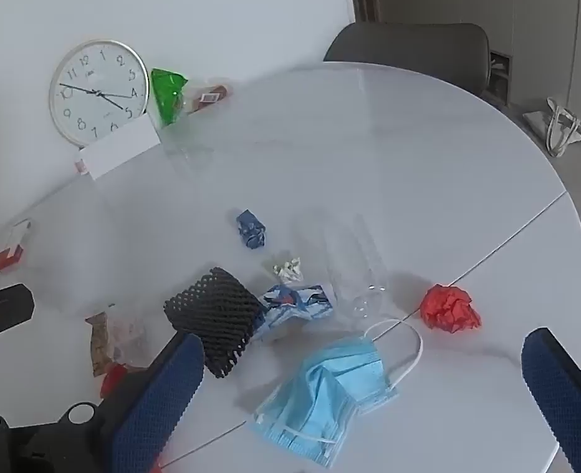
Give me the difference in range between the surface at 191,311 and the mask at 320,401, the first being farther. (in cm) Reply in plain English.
About 13.9cm.
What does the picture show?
A white table with a blue face mask, a clock, a black mesh piece, and scattered wrappers and crumpled scraps, seen between gripper fingers.
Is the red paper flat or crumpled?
Crumpled
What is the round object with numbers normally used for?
Telling the time
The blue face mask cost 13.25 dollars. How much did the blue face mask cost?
13.25 dollars
